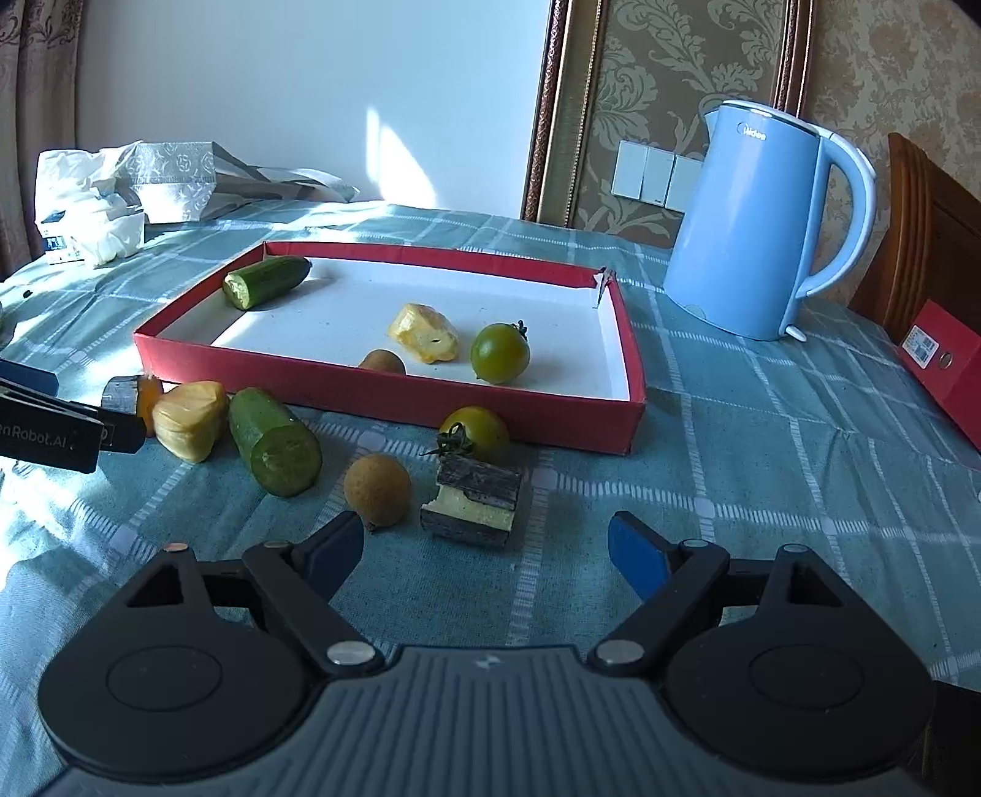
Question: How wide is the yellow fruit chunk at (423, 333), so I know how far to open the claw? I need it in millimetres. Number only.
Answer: 33

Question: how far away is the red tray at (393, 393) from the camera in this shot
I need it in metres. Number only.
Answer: 0.228

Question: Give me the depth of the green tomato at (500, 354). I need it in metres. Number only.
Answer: 0.265

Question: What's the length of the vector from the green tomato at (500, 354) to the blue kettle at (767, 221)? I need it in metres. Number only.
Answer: 0.308

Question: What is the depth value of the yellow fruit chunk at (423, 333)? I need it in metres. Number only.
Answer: 0.280

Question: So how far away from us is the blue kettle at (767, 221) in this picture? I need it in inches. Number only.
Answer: 13.8

